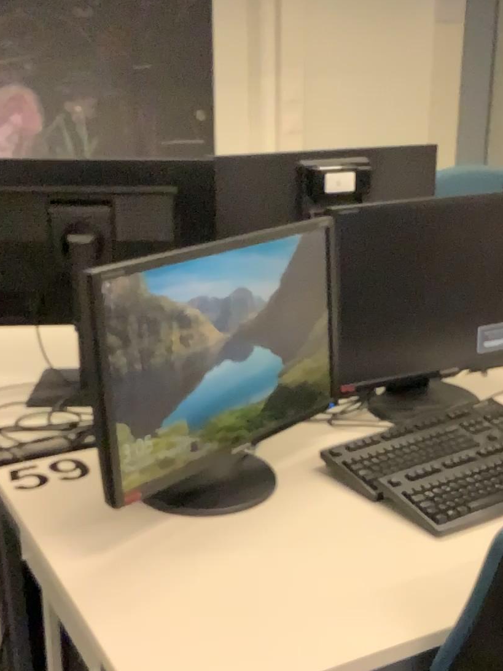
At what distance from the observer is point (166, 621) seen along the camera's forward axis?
134 cm

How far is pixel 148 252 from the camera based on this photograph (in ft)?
6.45

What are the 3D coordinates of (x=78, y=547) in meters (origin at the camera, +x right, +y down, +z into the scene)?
(-0.27, 0.33, 1.54)

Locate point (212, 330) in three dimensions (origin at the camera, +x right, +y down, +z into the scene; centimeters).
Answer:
(-6, -1, 161)

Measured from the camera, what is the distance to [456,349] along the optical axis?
2.02 meters

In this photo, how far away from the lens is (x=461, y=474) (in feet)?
5.54

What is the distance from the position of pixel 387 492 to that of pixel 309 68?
12.2 ft

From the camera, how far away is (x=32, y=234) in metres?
2.09

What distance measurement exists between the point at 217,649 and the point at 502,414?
89cm

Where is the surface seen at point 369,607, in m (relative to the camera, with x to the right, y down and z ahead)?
(0.16, 0.38, 1.36)

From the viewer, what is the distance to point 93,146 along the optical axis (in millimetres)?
4643

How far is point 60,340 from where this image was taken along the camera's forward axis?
2.38m

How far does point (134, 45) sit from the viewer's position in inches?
184

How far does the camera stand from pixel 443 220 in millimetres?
1923

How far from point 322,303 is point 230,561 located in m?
0.54
